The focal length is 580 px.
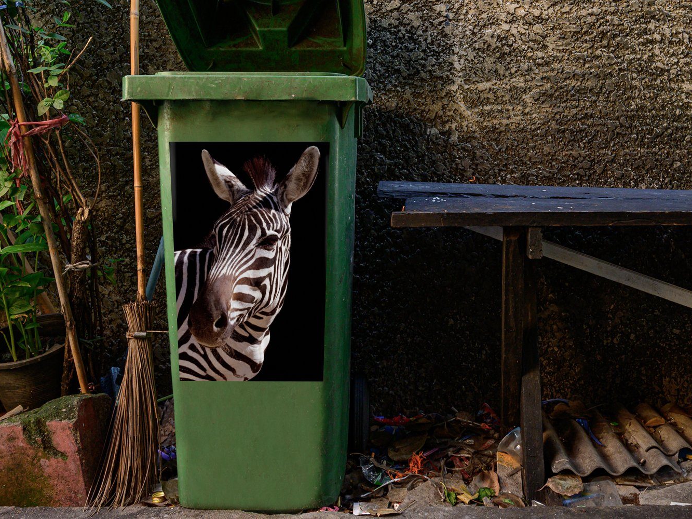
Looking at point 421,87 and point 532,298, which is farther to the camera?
point 421,87

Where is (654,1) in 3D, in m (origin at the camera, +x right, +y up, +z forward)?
(1.44, 1.20, 2.70)

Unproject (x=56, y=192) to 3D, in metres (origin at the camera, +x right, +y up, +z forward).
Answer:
(-1.21, 0.28, 2.43)

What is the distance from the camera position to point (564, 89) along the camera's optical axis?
272 cm

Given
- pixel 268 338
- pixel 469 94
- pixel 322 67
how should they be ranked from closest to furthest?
pixel 268 338 → pixel 322 67 → pixel 469 94

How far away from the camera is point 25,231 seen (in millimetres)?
2447

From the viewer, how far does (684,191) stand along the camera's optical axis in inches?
104

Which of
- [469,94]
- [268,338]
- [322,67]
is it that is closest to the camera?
[268,338]

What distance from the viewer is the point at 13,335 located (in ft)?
7.97

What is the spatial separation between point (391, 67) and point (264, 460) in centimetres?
182

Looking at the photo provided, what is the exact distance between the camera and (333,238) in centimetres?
190

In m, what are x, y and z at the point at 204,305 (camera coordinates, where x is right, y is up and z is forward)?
(-0.47, -0.15, 1.92)

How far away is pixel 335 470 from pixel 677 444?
1.45 metres

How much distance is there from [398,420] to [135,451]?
1243 mm

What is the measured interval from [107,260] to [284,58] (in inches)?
48.8

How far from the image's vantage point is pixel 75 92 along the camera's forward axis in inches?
108

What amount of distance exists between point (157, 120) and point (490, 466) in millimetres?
1825

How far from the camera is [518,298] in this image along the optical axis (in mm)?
2197

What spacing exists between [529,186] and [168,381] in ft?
6.50

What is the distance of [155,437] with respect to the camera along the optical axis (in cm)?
220

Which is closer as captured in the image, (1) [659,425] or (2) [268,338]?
(2) [268,338]

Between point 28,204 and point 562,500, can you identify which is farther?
point 28,204

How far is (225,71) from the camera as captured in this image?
2270 millimetres
